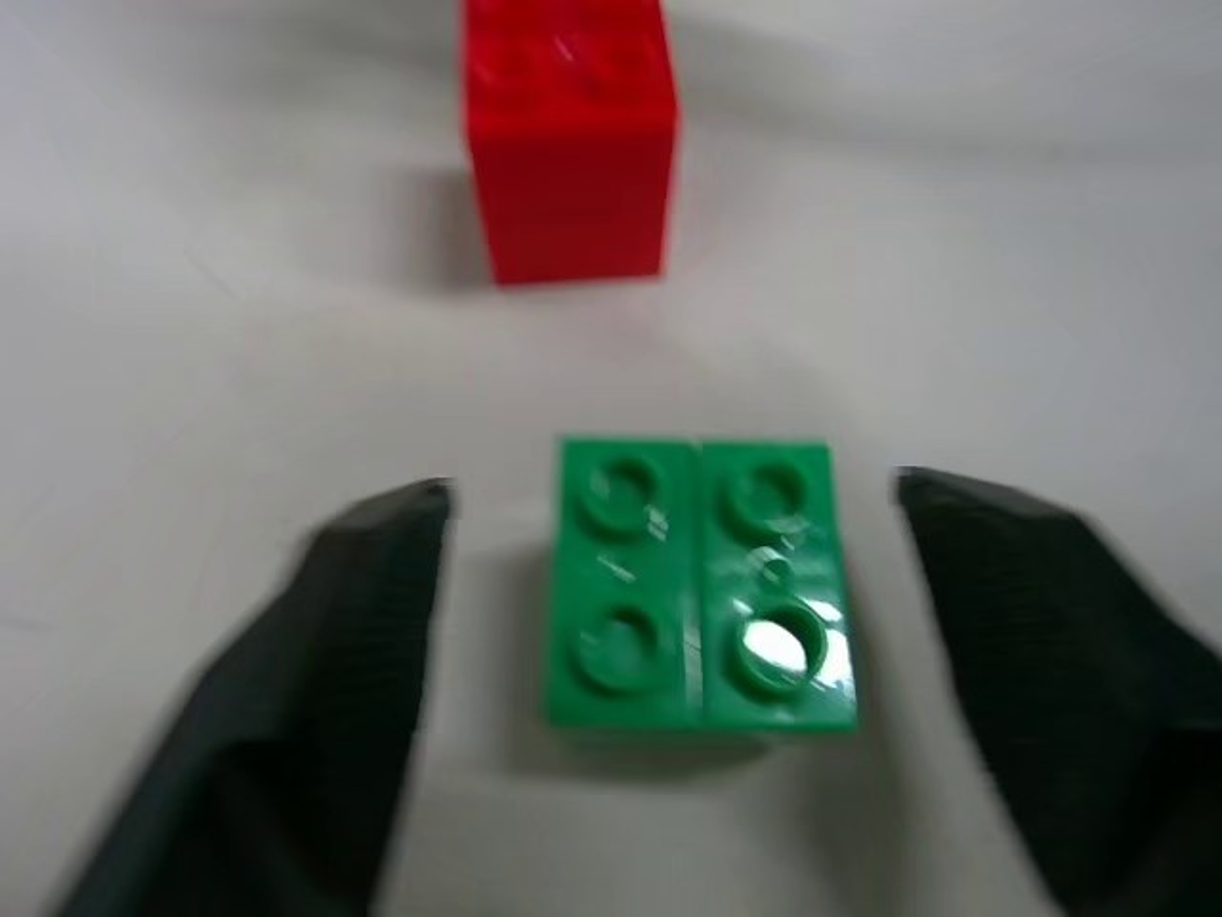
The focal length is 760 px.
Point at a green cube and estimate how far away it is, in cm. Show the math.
Position in the image: (701, 610)
Edges: (554, 585), (842, 585)
Size in pixels = 842 - 554 = 288 px
Real size ≈ 3.4 cm
Distance = focal length · real size / size in pixels = 760 · 3.4 / 288 = 9.0 cm
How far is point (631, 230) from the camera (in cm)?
12.6
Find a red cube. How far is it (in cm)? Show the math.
Position in the image: (569, 106)
Edges: (468, 141), (674, 141)
Size in pixels = 674 - 468 = 206 px
Real size ≈ 3.0 cm
Distance = focal length · real size / size in pixels = 760 · 3.0 / 206 = 11.1 cm
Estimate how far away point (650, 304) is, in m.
0.138
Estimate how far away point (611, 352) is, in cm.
13.4
